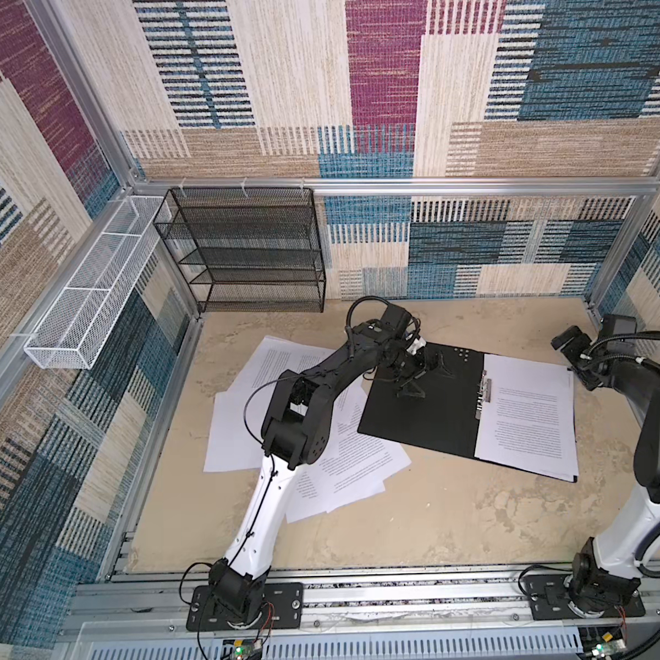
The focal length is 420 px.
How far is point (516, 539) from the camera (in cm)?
82.3
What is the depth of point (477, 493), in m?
0.881
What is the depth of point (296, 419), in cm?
64.7
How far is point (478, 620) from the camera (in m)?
0.739
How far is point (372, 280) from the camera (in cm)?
121.9
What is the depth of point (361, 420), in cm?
98.5
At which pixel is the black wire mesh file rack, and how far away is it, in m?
(238, 248), 1.121 m
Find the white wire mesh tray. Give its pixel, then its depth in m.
(137, 226), 0.916 m
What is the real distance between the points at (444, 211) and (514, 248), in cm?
24.2
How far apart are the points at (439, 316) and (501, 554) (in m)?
0.633
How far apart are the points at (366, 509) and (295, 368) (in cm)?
40.6
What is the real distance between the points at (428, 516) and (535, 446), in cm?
29.0
